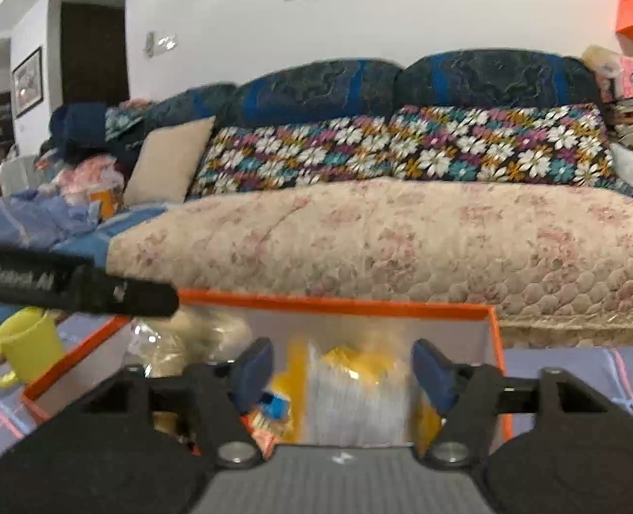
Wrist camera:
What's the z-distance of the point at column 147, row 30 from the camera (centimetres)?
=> 178.7 centimetres
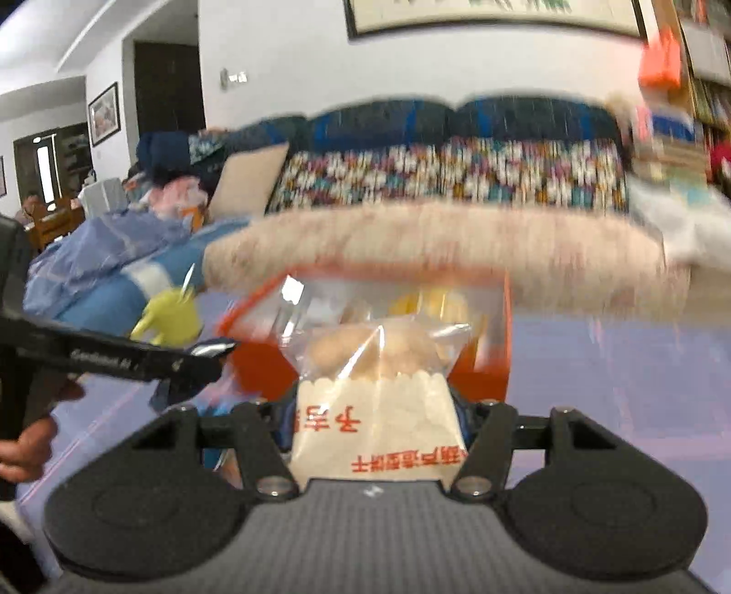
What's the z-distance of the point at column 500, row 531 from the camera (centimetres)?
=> 4.3 centimetres
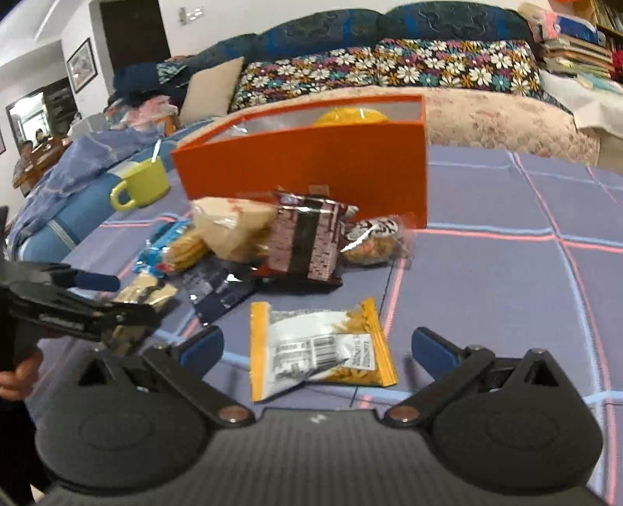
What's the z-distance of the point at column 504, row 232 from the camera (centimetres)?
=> 23.4 centimetres
